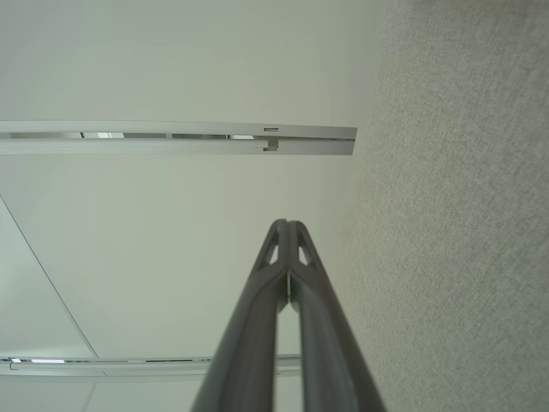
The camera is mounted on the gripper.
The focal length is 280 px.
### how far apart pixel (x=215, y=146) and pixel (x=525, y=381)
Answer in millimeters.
About 509mm, straight-line.

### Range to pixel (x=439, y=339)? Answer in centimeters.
It's roughly 20.5cm from the lens.

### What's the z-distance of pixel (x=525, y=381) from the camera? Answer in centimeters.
The depth is 13.7cm.

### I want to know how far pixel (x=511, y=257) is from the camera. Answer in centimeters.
That's 14.4cm.

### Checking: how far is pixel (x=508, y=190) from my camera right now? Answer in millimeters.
Close to 144mm.

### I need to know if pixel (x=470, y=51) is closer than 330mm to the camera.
yes

